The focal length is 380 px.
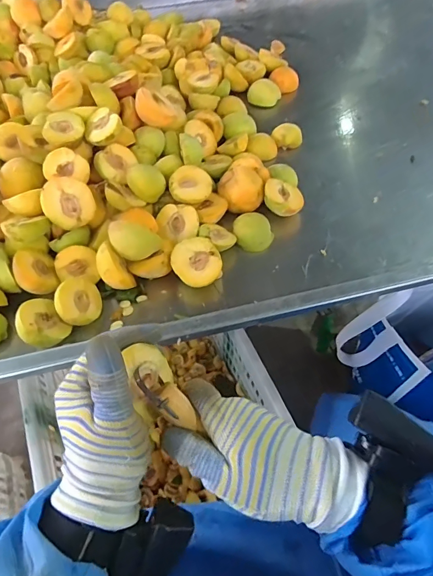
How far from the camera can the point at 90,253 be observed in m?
0.526

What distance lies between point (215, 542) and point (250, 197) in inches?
17.11

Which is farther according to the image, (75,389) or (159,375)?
(159,375)

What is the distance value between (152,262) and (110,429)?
28.8 cm

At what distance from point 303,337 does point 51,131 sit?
0.656 meters

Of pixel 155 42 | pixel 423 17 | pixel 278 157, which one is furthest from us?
pixel 423 17

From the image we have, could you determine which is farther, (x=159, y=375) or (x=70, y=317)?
(x=70, y=317)

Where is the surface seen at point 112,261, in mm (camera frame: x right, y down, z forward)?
(-131, -33, 484)

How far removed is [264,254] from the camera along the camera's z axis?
0.561m

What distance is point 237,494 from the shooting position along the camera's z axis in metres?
0.267

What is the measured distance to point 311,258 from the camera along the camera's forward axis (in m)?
0.559

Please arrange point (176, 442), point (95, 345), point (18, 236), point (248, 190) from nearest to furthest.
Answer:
point (95, 345), point (176, 442), point (18, 236), point (248, 190)

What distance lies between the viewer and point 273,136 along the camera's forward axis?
2.228 feet

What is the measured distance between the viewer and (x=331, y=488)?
0.867ft

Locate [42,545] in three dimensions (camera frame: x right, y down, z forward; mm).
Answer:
(-109, 162, 242)

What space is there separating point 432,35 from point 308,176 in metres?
0.593

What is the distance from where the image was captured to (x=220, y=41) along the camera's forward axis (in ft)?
2.793

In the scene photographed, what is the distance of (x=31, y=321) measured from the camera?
451 millimetres

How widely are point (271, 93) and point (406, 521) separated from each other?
0.712 metres

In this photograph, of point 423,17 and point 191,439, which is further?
point 423,17

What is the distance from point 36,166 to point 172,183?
0.659 ft

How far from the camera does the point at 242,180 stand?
0.568 meters

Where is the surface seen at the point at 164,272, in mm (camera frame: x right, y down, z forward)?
(-69, -20, 510)
